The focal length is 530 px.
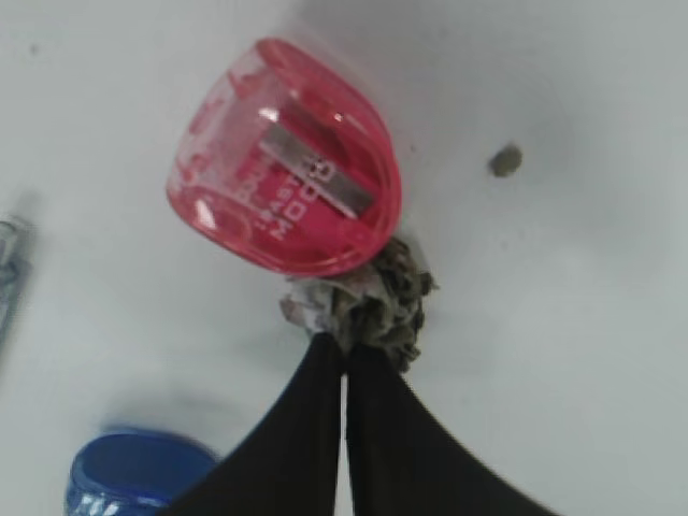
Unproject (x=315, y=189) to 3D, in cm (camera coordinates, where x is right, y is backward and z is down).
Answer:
(-0.5, -9.3, -0.8)

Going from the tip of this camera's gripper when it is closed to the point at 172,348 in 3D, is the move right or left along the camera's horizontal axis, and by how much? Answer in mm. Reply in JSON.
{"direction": "left", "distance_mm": 42}

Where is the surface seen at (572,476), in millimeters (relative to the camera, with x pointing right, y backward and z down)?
(67, -158, 71)

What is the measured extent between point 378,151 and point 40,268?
0.08 metres

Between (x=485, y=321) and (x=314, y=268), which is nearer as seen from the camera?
(x=314, y=268)

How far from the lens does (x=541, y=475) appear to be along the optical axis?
0.516ft

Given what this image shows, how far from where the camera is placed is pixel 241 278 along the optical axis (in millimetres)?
122

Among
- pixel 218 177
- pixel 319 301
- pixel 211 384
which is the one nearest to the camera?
pixel 218 177

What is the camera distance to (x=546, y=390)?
0.461ft

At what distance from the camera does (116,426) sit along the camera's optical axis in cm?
14.6

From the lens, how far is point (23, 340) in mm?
130

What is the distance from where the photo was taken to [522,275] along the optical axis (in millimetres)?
123

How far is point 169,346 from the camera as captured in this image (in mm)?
132

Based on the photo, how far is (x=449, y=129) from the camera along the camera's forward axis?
0.346 feet

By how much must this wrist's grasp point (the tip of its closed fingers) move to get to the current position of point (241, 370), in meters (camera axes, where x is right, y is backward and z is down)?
(-0.026, -0.015, 0.009)

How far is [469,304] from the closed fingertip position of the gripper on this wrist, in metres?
0.03

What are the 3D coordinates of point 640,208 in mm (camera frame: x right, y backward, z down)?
(63, -114, -6)

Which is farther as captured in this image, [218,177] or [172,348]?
[172,348]

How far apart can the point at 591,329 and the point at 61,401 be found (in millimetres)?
138

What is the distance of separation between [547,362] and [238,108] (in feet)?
0.33

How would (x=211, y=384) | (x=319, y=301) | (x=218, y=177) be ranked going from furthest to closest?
(x=211, y=384), (x=319, y=301), (x=218, y=177)

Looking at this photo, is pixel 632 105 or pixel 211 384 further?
pixel 211 384

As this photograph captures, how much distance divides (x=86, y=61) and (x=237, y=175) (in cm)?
3.7

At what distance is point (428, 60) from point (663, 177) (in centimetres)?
5.6

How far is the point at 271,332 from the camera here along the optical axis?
0.13 meters

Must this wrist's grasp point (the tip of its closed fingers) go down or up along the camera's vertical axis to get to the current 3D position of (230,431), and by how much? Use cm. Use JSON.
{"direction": "down", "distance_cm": 2.9}
